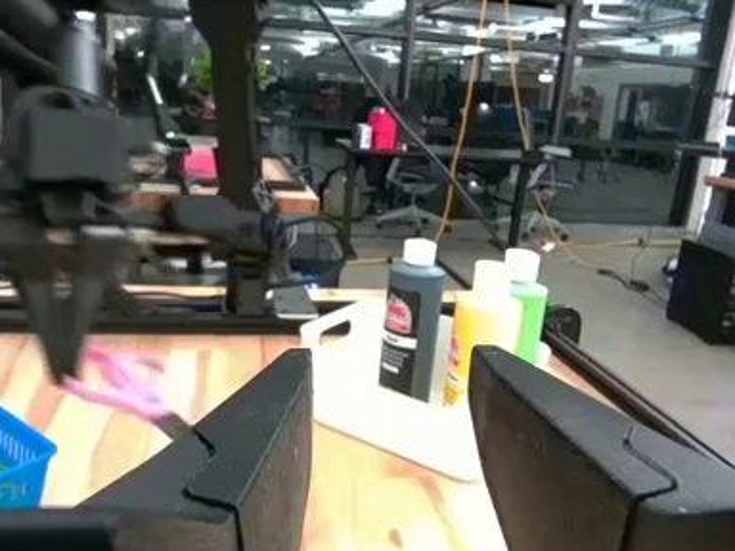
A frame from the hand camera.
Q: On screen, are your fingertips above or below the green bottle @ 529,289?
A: The fingertips appear below the green bottle @ 529,289 in the frame.
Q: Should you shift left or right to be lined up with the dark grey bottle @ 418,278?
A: Right.
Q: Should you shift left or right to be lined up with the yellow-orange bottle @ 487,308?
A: Right.
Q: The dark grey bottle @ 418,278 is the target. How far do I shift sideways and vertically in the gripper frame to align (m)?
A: Go 0.051 meters right and 0.133 meters down.
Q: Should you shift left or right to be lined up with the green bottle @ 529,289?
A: Right.
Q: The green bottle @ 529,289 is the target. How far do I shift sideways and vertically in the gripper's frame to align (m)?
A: Move 0.139 meters right and 0.131 meters down.
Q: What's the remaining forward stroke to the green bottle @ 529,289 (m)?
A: 0.377 meters.
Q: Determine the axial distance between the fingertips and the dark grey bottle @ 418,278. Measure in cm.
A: Around 40.6 centimeters forward.
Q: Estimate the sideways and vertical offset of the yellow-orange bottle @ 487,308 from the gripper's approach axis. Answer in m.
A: Move 0.092 meters right and 0.124 meters down.
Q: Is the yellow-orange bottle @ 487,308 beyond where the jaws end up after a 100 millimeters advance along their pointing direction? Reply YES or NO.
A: YES.
